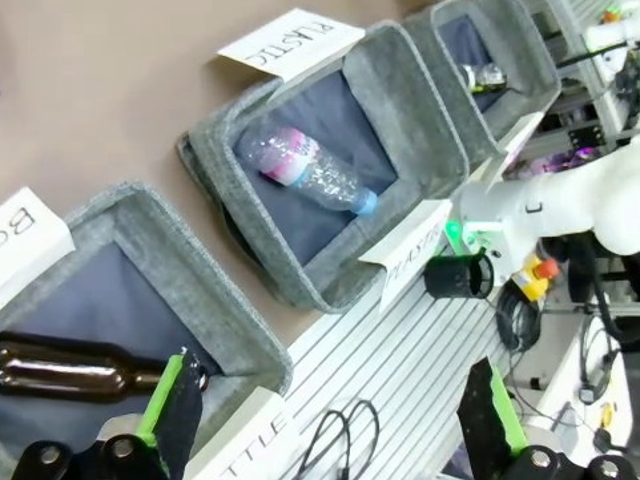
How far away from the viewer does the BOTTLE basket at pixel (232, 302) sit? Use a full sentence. The BOTTLE basket at pixel (232, 302) has a depth from the camera of 15.7 inches.
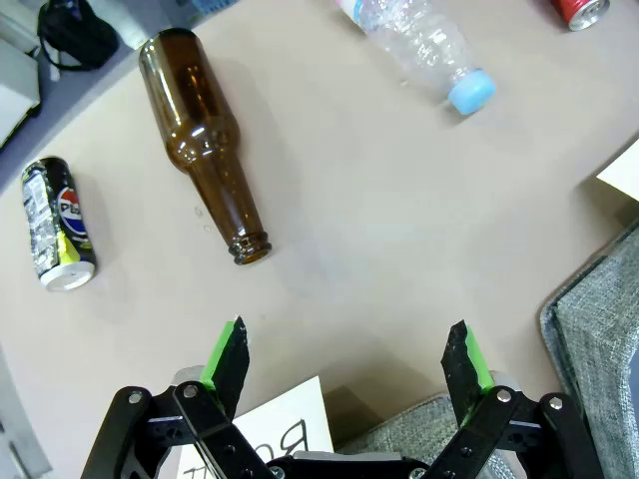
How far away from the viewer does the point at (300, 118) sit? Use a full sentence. The point at (300, 118) has a depth from the camera of 9.9 inches.
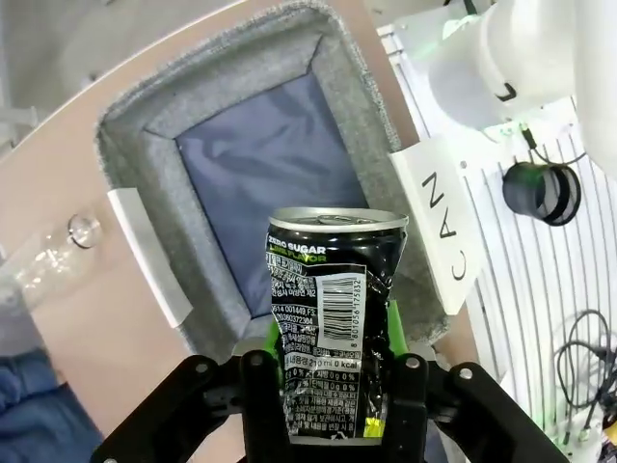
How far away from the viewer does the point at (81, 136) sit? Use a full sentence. The point at (81, 136) has a depth from the camera of 12.3 inches.
